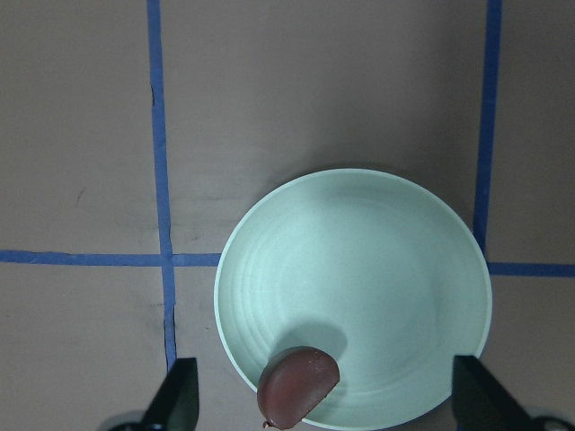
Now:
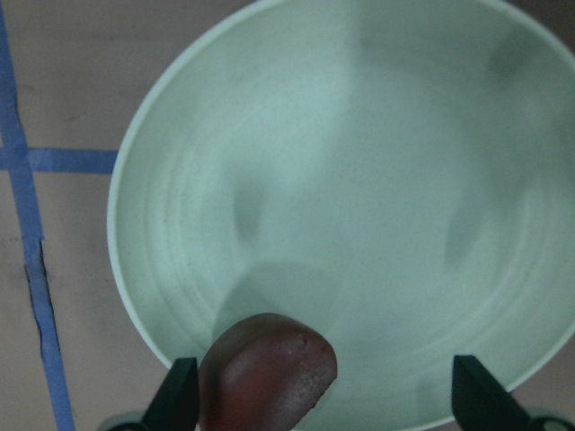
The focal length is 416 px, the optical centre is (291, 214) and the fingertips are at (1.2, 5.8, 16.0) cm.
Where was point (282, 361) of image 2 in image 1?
[303, 367]
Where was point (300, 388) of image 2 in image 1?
[318, 387]
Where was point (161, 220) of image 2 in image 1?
[239, 290]
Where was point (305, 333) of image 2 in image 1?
[321, 355]
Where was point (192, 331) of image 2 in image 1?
[256, 358]
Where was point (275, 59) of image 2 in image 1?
[297, 203]
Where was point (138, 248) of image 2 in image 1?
[228, 305]
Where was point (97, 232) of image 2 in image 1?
[204, 299]
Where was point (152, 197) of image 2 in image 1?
[235, 276]
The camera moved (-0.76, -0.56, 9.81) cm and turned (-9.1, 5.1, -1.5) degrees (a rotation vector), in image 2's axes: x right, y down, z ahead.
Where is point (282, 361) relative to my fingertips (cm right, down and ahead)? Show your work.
Match in image 1: (303, 367)
Lens distortion: small
Without the rotation = (303, 367) rotated by (9.1, -5.1, 1.5) degrees = (263, 296)
Disparity in y = 296 - 361 = -65 px
Pixels from centre = 296 - 214 = 82 px
Depth = (focal length * move down - pixels from centre * move ahead) / disparity = (416 * (-0.56) - 82 * 9.81) / (-65) = (-232.96 - 804.42) / (-65) = -1037.38 / (-65) = 16.0 cm
Right of the camera = (x - centre x) * depth / focal length = (282 - 291) * 16.0 / 416 = -0.3 cm
Down from the camera = (y - centre y) * depth / focal length = (361 - 214) * 16.0 / 416 = 5.7 cm
From the fingertips = (right, down, depth) - fingertips = (-0.3, 5.7, 16.0) - (1.2, 5.8, 16.0) = (-1.5, -0.1, 0.0) cm
Between the fingers? yes
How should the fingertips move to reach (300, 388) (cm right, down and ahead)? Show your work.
Match in image 1: (318, 387)
Lens distortion: small
Without the rotation = (318, 387) rotated by (9.1, -5.1, 1.5) degrees = (277, 314)
Disparity in y = 314 - 388 = -74 px
Pixels from centre = 314 - 214 = 100 px
Depth = (focal length * move down - pixels from centre * move ahead) / disparity = (416 * (-0.56) - 100 * 9.81) / (-74) = (-232.96 - 981) / (-74) = -1213.96 / (-74) = 16.4 cm
Right of the camera = (x - centre x) * depth / focal length = (300 - 291) * 16.4 / 416 = 0.4 cm
Down from the camera = (y - centre y) * depth / focal length = (388 - 214) * 16.4 / 416 = 6.9 cm
From the fingertips = (right, down, depth) - fingertips = (0.4, 6.9, 16.4) - (1.2, 5.8, 16.0) = (-0.8, 1.1, 0.4) cm
Between the fingers? maybe
